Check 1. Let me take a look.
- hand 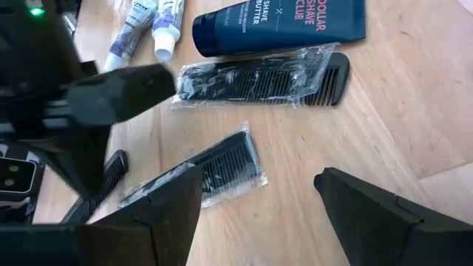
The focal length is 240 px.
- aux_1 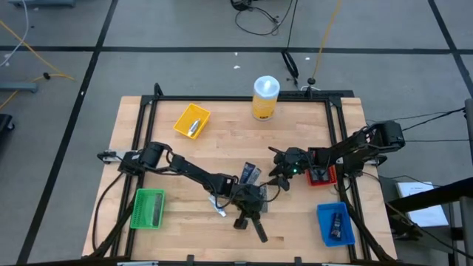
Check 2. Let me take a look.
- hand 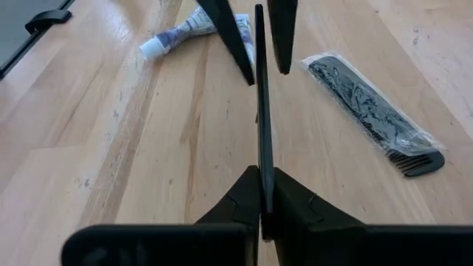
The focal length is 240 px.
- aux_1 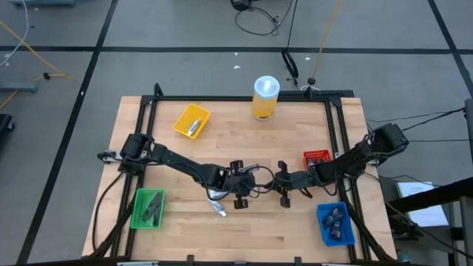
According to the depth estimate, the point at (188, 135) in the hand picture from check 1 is 0.17 meters from the camera.
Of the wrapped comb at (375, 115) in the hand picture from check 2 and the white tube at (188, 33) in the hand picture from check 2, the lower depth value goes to the wrapped comb.
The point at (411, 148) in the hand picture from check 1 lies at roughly 0.10 meters from the camera.
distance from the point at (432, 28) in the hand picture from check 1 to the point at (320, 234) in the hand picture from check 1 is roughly 0.10 meters
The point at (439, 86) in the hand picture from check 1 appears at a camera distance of 0.10 meters.
